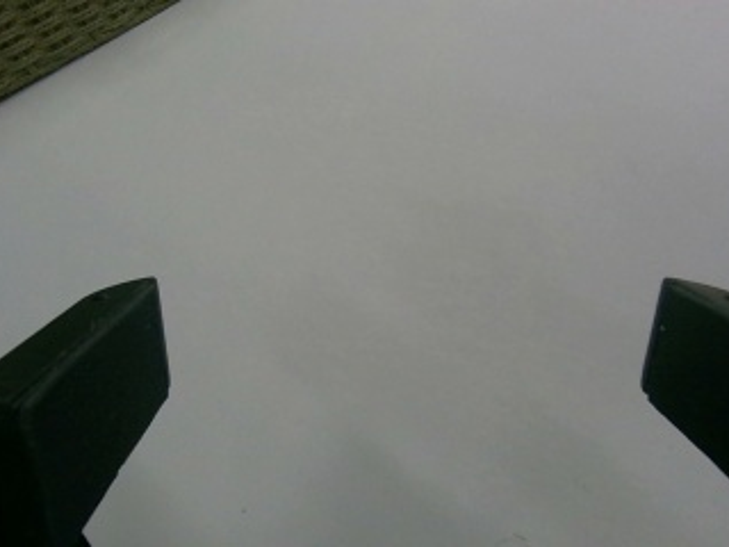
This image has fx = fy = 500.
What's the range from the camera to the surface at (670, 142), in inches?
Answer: ~10.4in.
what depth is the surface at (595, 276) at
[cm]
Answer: ~22.4cm.
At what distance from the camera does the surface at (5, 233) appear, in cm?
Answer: ~28.0cm.
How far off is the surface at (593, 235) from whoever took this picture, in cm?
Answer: ~23.7cm.
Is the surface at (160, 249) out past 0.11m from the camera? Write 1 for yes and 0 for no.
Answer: 1
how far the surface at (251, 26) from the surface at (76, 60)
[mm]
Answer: ~138mm.
